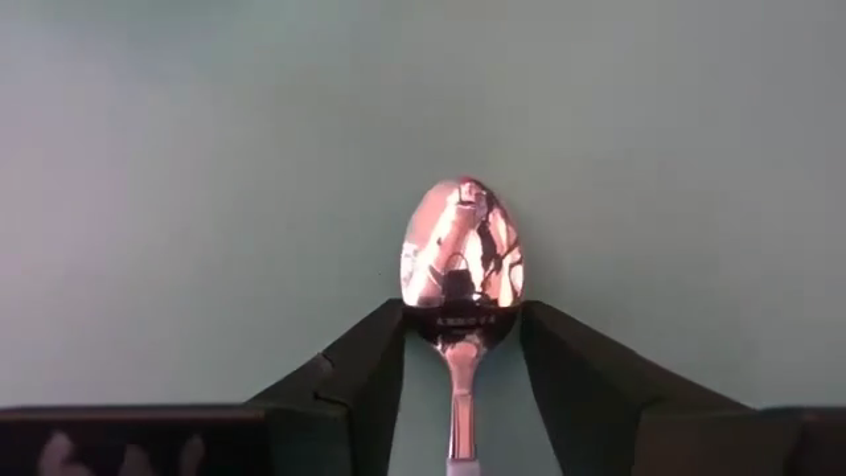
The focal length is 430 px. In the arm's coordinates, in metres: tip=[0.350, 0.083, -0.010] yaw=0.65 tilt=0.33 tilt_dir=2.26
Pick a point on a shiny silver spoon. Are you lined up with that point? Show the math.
Shiny silver spoon: pixel (461, 265)
Going straight down, the gripper lands at: (466, 316)
Offset right in the picture ≈ -0.003 m
Offset up in the picture ≈ 0.015 m
Picture right, in the arm's axes = (cos(yaw), sin(yaw)) = (cos(0.65), sin(0.65)) = (0.796, 0.605)
Picture up, in the arm's axes = (-sin(yaw), cos(yaw)) = (-0.605, 0.796)
Move = offset right × picture right + offset up × picture up = -0.003 × (0.796, 0.605) + 0.015 × (-0.605, 0.796) = (-0.011, 0.010) m
New position = tip + move = (0.350, 0.083) + (-0.011, 0.010) = (0.339, 0.093) m
Distance to move = √((-0.011)² + 0.010²) = 0.015 m
Lined up (within 0.02 m)? 0.015 < 0.02, so yes
